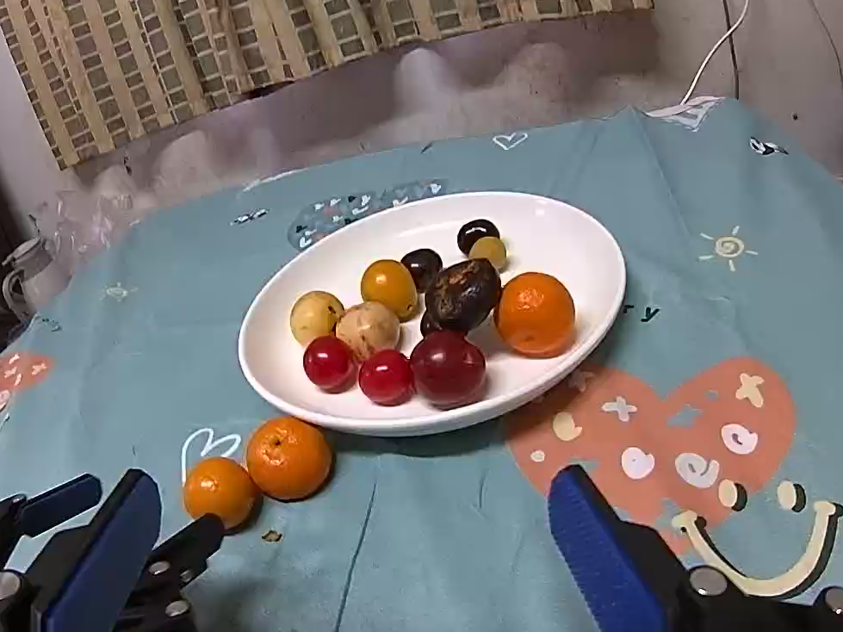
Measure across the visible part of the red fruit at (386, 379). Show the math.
Actual span ≈ 3.0 cm
Edge pixels: (386, 350), (386, 405)
Apparent span = 405 - 350 = 55 px
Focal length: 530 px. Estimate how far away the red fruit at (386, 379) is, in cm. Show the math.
Distance from the camera = focal length · actual span / apparent span = 530 · 3.0 / 55 = 28.9 cm
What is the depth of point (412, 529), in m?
0.232
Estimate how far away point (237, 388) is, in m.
0.367
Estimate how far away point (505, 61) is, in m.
0.949
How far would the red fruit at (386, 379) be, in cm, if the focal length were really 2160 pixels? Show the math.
Distance from the camera = focal length · actual span / apparent span = 2160 · 3.0 / 55 = 117.8 cm
